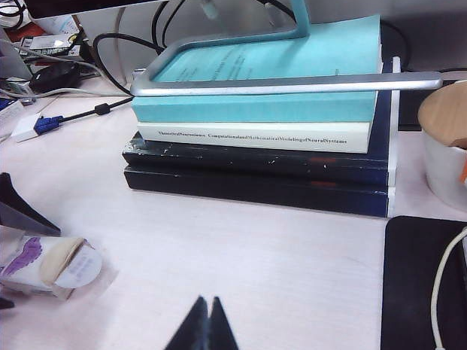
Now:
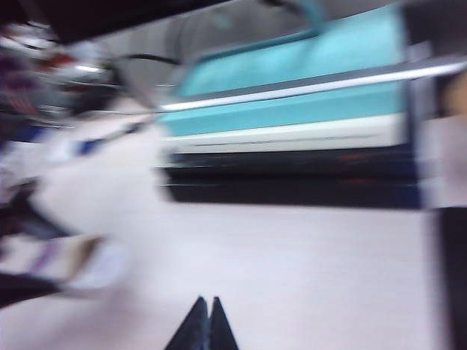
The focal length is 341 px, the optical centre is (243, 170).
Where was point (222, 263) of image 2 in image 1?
[182, 256]
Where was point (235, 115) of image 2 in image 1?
[211, 107]
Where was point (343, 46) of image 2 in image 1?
[324, 51]
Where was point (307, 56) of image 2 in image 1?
[290, 57]
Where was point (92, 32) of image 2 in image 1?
[68, 3]
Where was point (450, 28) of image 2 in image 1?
[426, 48]
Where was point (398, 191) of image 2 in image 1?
[364, 199]
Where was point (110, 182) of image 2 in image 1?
[71, 163]
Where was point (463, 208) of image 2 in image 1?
[423, 221]
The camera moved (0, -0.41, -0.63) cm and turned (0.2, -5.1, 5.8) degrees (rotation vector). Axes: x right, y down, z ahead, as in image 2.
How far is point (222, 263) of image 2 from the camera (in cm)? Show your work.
Same point in image 1: (182, 256)
Lens distortion: small
With the camera's turn undone = (182, 256) rotated by (-0.2, 5.1, -5.8) degrees = (222, 260)
Parallax in y = 260 - 263 = -3 px, too small to triangulate
Depth by eye ≈ 33.1 cm
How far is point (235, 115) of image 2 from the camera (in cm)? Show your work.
Same point in image 1: (211, 107)
Lens distortion: small
With the camera's turn undone = (211, 107) rotated by (-0.2, 5.1, -5.8) degrees = (235, 111)
Parallax in y = 111 - 115 = -4 px, too small to triangulate
Depth by eye ≈ 35.0 cm
